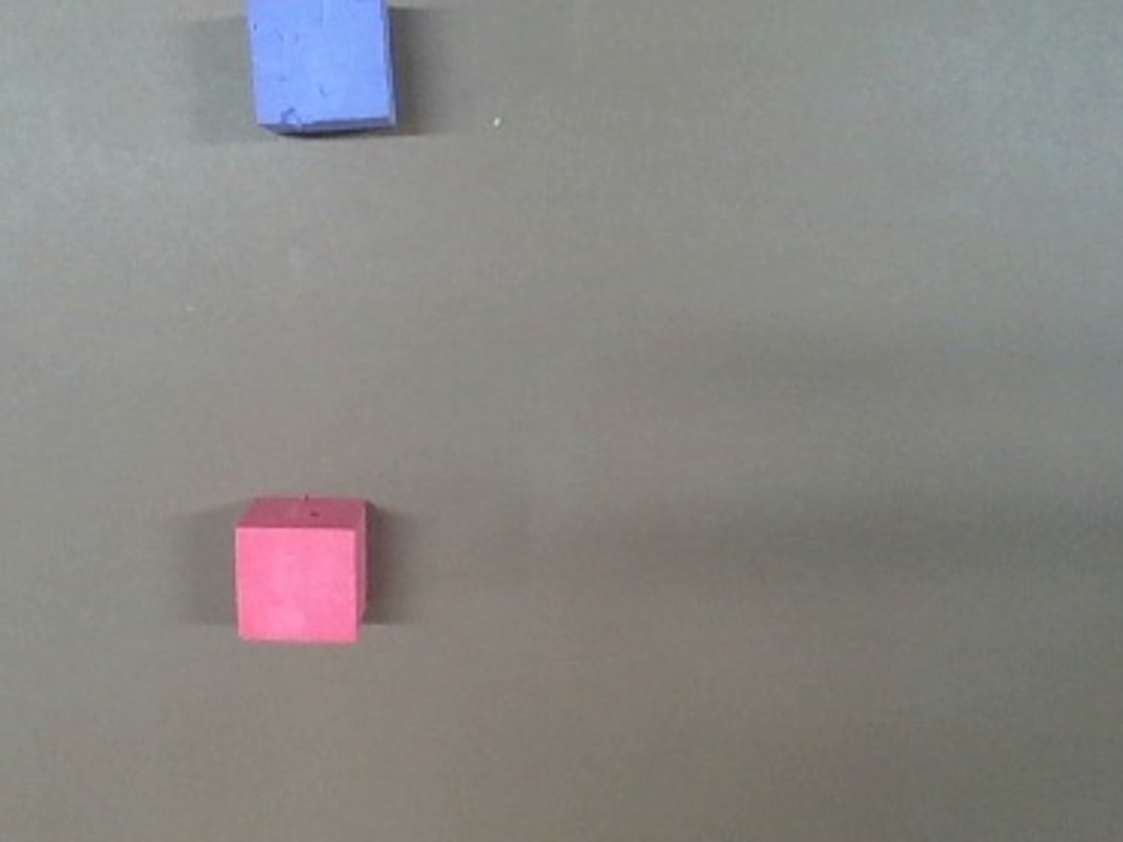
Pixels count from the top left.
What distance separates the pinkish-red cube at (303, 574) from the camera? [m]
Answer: Looks like 0.578 meters.
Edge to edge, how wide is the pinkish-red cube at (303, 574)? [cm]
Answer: About 6.7 centimeters across.
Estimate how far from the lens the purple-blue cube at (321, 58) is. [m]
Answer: It's roughly 0.526 meters from the lens.
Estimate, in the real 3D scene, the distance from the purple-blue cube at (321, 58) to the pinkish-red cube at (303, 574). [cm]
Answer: Roughly 24.3 centimeters.
